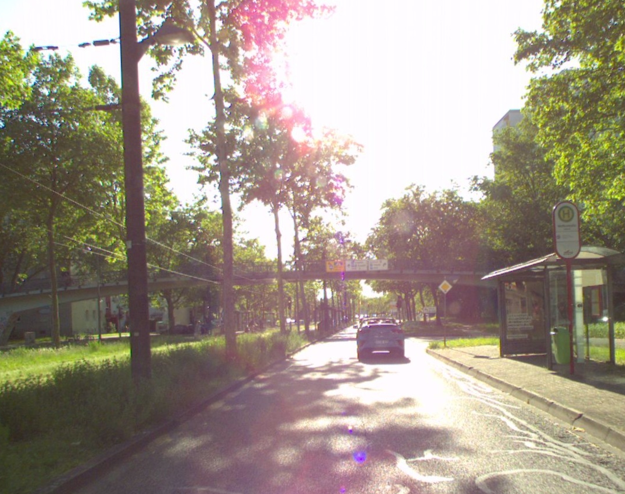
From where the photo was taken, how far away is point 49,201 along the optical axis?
32.1 m

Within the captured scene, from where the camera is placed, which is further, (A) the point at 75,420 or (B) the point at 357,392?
(B) the point at 357,392

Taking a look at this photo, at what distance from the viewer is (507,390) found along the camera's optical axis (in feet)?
34.7

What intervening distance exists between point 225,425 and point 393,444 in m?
2.72

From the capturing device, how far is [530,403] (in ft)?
29.8

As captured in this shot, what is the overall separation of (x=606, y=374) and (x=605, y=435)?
189 inches

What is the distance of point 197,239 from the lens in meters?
68.6

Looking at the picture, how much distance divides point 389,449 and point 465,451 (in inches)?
32.9

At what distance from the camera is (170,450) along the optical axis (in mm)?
6457

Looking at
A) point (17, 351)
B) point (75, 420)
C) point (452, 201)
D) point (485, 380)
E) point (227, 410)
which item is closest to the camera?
point (75, 420)

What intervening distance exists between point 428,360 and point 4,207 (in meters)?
21.0

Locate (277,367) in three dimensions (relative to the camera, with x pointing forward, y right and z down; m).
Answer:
(17.21, -1.02, 3.68)

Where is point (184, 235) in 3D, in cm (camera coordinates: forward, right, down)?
(6936, -1501, -118)

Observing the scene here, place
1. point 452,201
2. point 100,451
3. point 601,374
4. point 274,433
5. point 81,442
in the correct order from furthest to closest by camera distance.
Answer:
point 452,201, point 601,374, point 274,433, point 81,442, point 100,451

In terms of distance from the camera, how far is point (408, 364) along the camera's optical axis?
56.5 ft

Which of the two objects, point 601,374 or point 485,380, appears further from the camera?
point 485,380

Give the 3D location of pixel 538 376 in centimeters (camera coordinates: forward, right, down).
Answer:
(1110, 464, 260)

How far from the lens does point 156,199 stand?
39.7 meters

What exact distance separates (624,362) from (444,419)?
5871mm

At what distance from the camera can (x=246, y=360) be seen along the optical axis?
51.4 feet

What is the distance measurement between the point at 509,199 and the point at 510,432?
62736mm

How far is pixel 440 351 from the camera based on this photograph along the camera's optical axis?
2029cm

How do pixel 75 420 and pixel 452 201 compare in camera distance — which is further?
pixel 452 201
